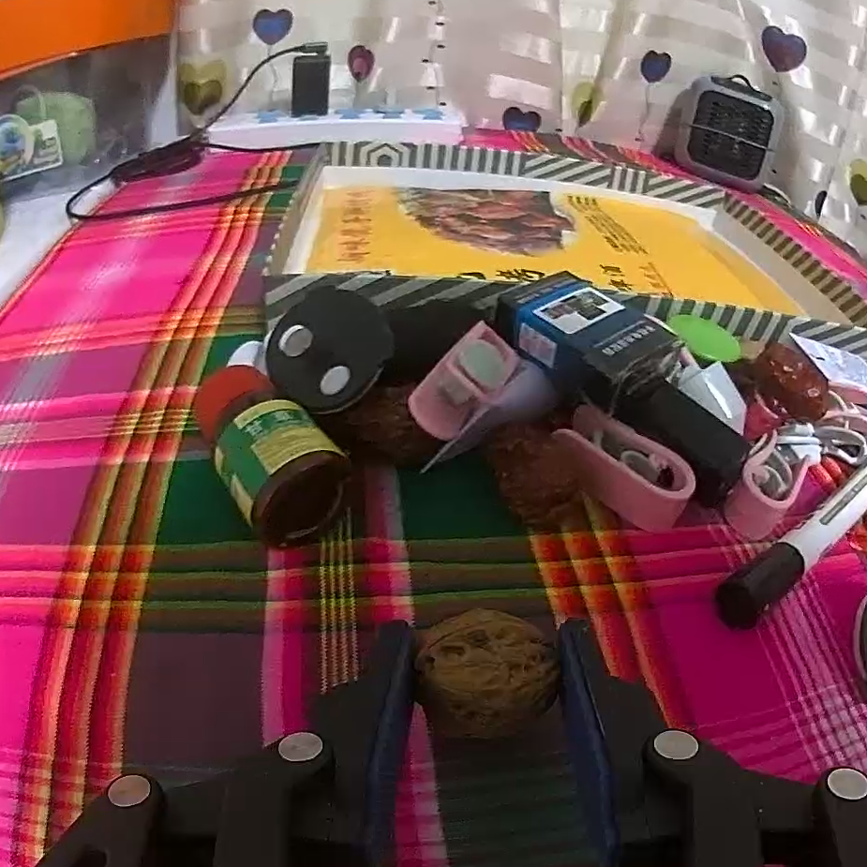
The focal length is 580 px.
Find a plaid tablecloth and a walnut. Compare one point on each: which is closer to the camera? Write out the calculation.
Plaid tablecloth: pixel (16, 601), depth ≈ 12.7 cm
Walnut: pixel (485, 684), depth ≈ 10.2 cm
Depths: 10.2 < 12.7
Closer: walnut
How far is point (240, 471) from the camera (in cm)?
14.3
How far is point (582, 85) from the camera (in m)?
0.56
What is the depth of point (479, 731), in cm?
10.5
